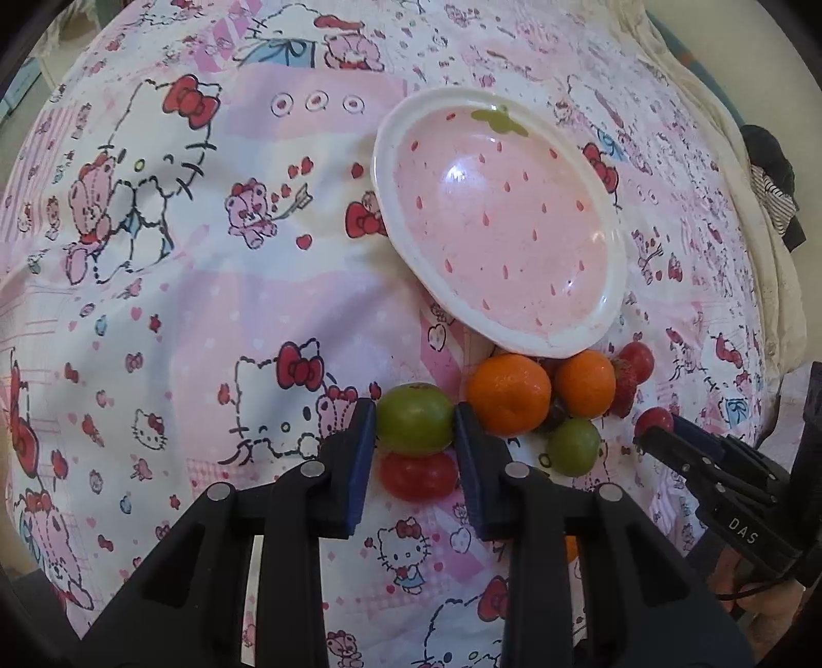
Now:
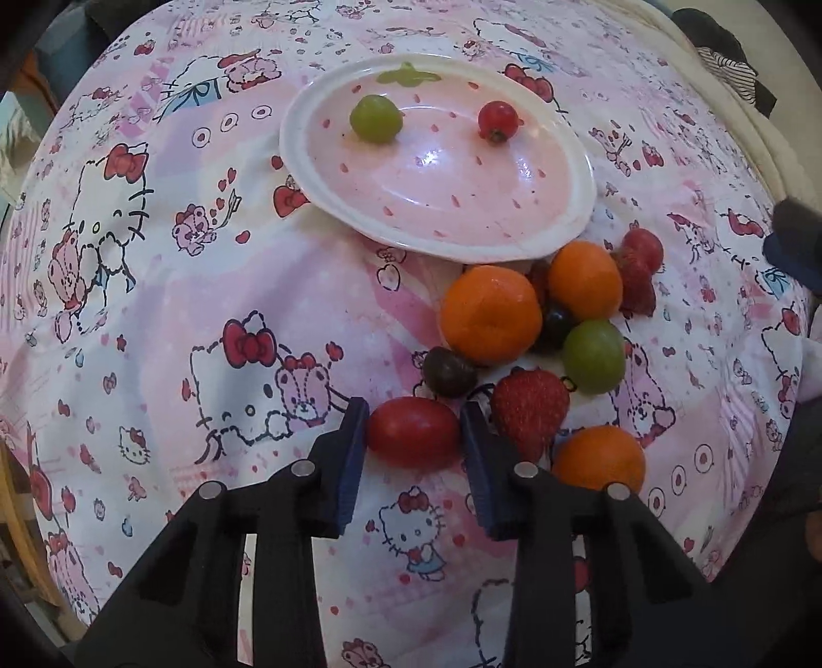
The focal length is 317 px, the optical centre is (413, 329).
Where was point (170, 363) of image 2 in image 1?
[209, 360]
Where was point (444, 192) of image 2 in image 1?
[498, 259]
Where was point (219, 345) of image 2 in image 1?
[271, 363]
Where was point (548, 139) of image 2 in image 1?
[598, 233]
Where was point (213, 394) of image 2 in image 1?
[256, 409]
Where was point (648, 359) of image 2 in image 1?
[608, 453]
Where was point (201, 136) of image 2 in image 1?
[281, 104]
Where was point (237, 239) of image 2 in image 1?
[297, 241]
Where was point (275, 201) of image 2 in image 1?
[346, 217]
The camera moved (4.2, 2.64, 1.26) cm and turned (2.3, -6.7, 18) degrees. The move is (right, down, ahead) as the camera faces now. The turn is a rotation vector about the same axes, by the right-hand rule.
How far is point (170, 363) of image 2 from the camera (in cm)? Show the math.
Match in image 1: (209, 360)
Lens distortion: too large to triangulate
Depth ≈ 10.6 cm
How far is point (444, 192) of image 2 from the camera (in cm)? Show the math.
Match in image 1: (498, 259)
Lens distortion: too large to triangulate
Depth ≈ 17.3 cm
